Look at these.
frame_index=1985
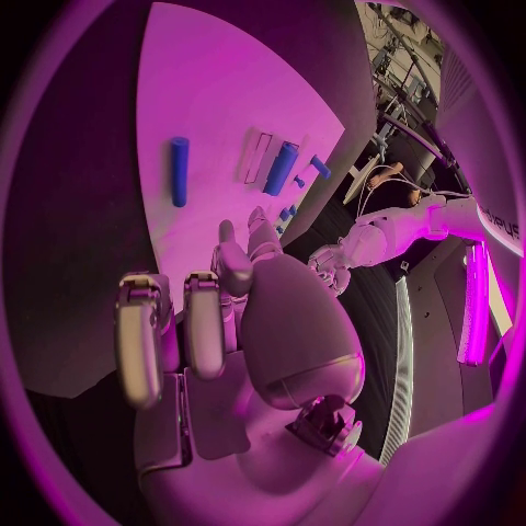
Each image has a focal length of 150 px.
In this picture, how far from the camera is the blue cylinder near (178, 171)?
Approximately 3.9 inches
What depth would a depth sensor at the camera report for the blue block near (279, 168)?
Approximately 6.9 inches
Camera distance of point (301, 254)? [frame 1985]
Approximately 47.2 inches
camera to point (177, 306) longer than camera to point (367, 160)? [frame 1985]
No
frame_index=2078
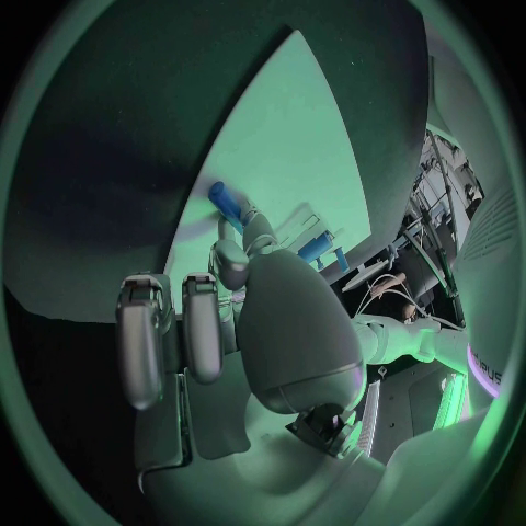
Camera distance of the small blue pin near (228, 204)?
Approximately 4.4 inches
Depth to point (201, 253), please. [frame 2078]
Approximately 6.4 inches
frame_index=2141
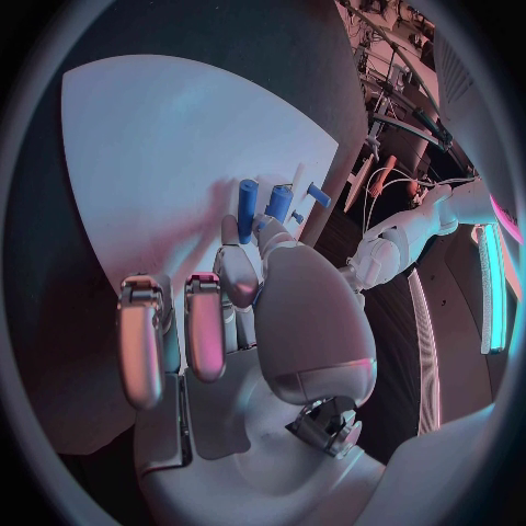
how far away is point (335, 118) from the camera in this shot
Approximately 7.7 inches
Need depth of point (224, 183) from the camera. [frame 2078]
Approximately 4.2 inches
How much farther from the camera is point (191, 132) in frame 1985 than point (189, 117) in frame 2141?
1.2 inches
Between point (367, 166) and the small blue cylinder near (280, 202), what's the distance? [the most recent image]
Approximately 65.8 inches
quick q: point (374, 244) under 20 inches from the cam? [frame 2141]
Yes
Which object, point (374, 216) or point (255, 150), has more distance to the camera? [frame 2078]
Point (374, 216)
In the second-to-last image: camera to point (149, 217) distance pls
Approximately 4.1 inches
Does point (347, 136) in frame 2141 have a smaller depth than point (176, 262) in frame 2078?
No
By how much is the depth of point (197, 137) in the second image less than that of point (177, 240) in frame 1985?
3.7 inches
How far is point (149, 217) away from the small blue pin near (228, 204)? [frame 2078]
Approximately 2.8 inches
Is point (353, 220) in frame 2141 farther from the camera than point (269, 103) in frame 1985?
Yes
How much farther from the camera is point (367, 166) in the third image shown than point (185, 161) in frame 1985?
41.6 inches
